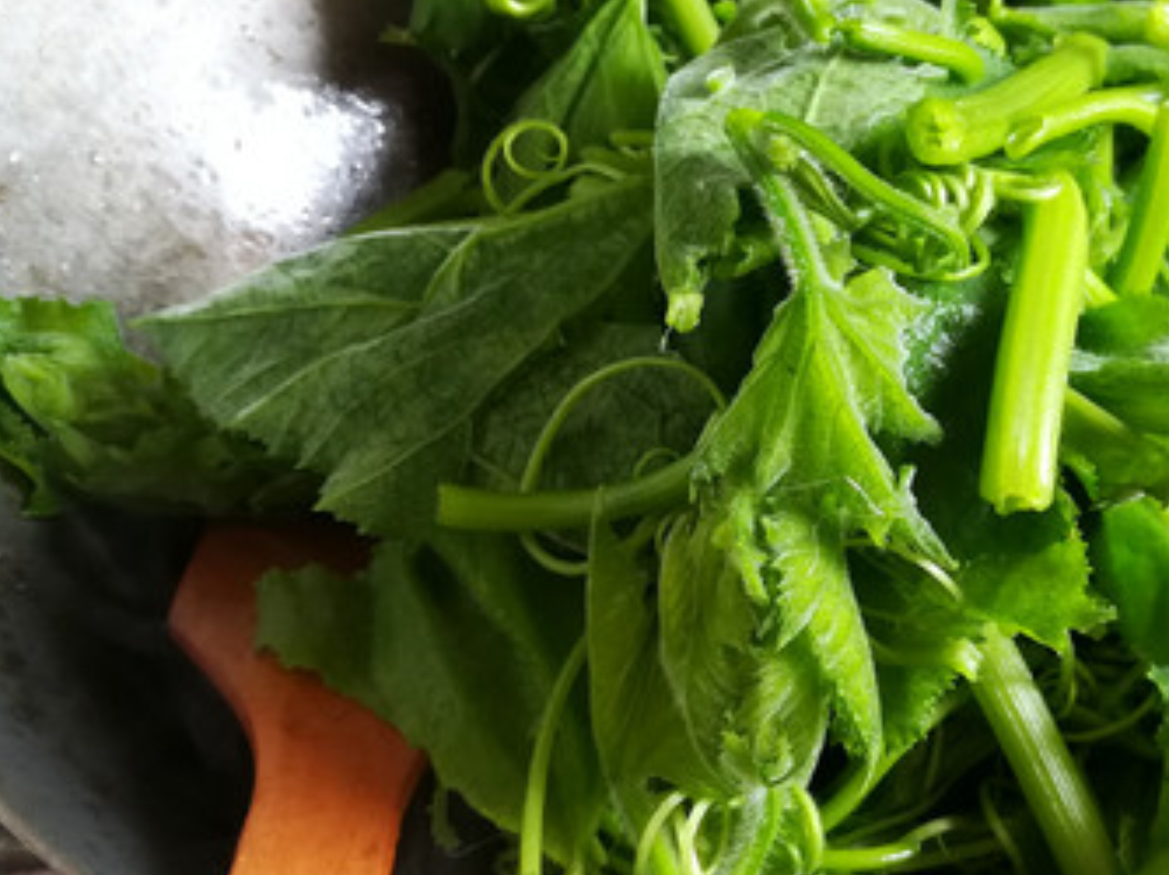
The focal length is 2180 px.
the green leaf at pixel (400, 344) depth (from camera):
37.5 centimetres
